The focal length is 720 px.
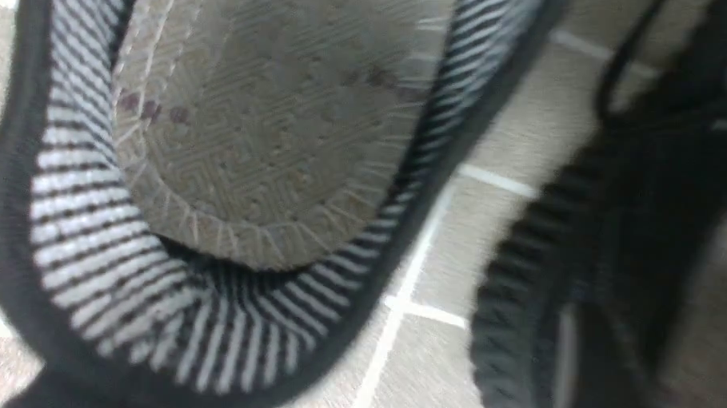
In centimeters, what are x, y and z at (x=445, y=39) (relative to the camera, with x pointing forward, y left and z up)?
(17.9, -2.0, 4.1)

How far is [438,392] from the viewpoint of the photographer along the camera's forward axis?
0.196 m

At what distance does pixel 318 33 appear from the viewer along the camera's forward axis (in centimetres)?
18.0

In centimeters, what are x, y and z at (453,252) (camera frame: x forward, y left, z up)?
(18.9, -2.4, -1.3)

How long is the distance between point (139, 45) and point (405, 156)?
0.229ft

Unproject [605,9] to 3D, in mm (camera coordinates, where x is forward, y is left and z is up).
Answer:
(178, -61, 49)

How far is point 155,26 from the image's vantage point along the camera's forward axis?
18.0cm

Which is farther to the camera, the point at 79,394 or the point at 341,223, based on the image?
the point at 341,223

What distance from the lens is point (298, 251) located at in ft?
0.605

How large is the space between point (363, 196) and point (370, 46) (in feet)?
0.123

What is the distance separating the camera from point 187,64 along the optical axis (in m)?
0.181

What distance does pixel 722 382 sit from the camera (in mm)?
192

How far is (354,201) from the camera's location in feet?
0.599

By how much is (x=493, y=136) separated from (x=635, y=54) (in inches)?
1.63

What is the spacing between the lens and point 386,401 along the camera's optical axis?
0.197 metres

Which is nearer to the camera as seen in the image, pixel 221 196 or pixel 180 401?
pixel 180 401

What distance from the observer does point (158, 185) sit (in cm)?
18.4

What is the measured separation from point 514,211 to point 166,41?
0.097 meters

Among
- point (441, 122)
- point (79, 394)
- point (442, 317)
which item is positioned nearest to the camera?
point (79, 394)

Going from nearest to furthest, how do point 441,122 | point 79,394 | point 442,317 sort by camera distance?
point 79,394, point 441,122, point 442,317

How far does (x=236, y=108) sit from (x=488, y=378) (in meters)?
0.094
